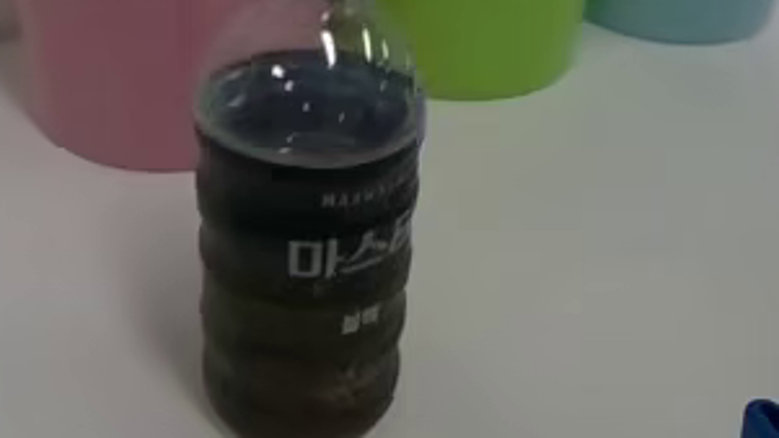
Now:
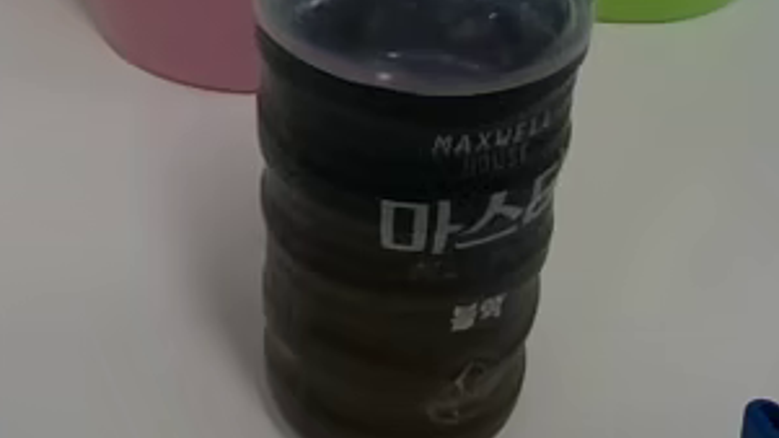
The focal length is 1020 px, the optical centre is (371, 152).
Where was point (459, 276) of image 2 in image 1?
[346, 292]
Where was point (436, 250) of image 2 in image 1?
[327, 275]
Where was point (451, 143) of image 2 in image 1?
[334, 200]
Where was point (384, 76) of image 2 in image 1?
[285, 154]
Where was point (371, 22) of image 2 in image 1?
[277, 120]
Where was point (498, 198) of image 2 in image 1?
[368, 235]
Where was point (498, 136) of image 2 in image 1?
[366, 193]
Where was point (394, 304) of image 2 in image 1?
[300, 315]
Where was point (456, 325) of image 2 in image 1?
[346, 329]
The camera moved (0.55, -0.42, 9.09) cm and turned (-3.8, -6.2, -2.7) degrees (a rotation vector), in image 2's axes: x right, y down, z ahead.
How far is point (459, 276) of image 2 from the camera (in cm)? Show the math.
Same point in image 1: (346, 292)
Lens distortion: small
Without the rotation = (346, 292) rotated by (3.8, 6.2, 2.7) degrees = (451, 225)
Parallax in y = 225 − 276 = -51 px
Pixels from centre = 225 − 152 = 73 px
Depth = (focal length × move down − pixels from centre × move ahead) ÷ parallax = (1020 × (-0.42) − 73 × 9.09) ÷ (-51) = (-428.4 − 663.57) ÷ (-51) = -1091.97 ÷ (-51) = 21.4 cm
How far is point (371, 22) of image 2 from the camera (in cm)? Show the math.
Same point in image 1: (277, 120)
Lens distortion: small
Without the rotation = (277, 120) rotated by (3.8, 6.2, 2.7) degrees = (391, 50)
Parallax in y = 50 − 22 = 28 px
Pixels from centre = 50 − 152 = -102 px
Depth = (focal length × move down − pixels from centre × move ahead) ÷ parallax = (1020 × (-0.42) − (-102) × 9.09) ÷ 28 = (-428.4 − (-927.18)) ÷ 28 = 498.78 ÷ 28 = 17.8 cm
